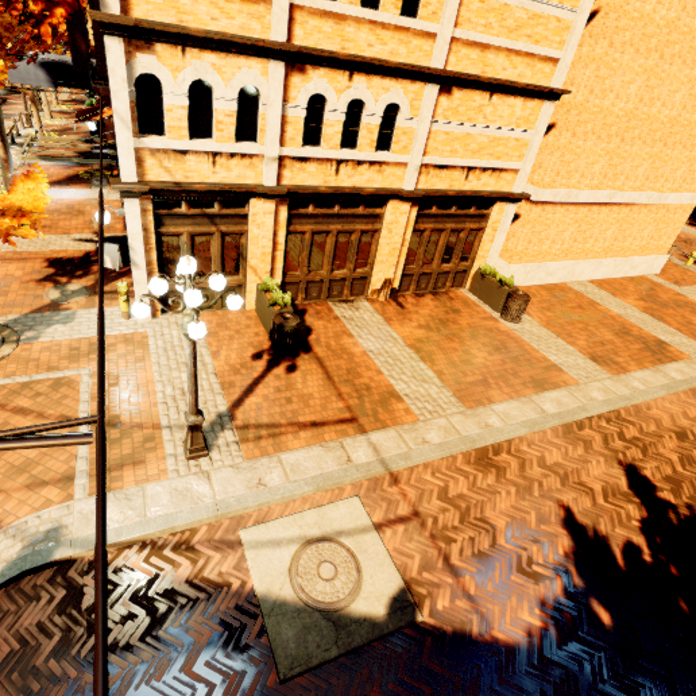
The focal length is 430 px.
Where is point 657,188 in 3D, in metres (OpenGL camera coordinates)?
(11.51, 5.99, -16.44)

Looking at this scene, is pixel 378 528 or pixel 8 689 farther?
pixel 378 528

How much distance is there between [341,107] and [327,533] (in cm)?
888

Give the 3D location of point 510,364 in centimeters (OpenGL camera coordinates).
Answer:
(426, -43, -1163)

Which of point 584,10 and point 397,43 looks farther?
point 584,10

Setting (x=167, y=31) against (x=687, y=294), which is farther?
(x=687, y=294)

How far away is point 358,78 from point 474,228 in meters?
6.18

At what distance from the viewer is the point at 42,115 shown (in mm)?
27589

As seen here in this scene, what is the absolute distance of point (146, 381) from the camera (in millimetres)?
8826

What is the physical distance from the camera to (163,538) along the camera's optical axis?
6.39 m

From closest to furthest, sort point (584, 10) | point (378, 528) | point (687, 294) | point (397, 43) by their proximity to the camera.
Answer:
point (378, 528), point (397, 43), point (584, 10), point (687, 294)

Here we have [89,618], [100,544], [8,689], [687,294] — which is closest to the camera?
[100,544]

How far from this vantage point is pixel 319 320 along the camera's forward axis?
11.9 m

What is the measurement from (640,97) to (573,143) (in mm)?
2509

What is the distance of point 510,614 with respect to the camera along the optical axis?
644 centimetres

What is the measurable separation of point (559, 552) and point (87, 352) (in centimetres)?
992

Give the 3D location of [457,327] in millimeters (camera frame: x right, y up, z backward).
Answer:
(3204, 634, -12849)

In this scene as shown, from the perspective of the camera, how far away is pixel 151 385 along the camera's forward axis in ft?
28.7

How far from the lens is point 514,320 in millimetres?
13482

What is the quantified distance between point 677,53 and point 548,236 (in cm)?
615

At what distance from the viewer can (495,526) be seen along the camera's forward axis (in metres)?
7.60

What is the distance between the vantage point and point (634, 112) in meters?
13.7

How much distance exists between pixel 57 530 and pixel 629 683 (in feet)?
26.3
